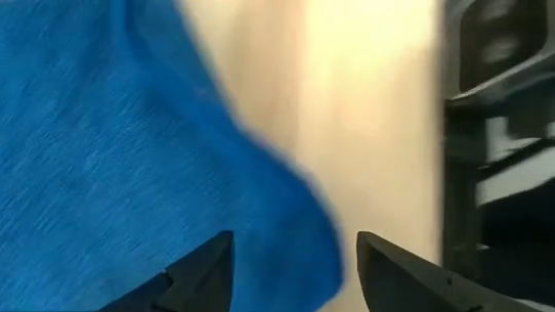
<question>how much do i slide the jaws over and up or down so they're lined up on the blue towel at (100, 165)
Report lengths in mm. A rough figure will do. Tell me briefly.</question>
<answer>Move the gripper 70 millimetres to the left and 22 millimetres up.</answer>
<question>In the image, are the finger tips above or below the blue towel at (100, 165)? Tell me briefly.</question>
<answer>The finger tips appear below the blue towel at (100, 165) in the image.</answer>
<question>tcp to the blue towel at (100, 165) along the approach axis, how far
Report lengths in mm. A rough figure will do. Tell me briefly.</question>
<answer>Estimated 18 millimetres.</answer>
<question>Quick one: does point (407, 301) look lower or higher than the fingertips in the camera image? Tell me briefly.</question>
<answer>In the camera image, point (407, 301) appears lower than the fingertips.</answer>
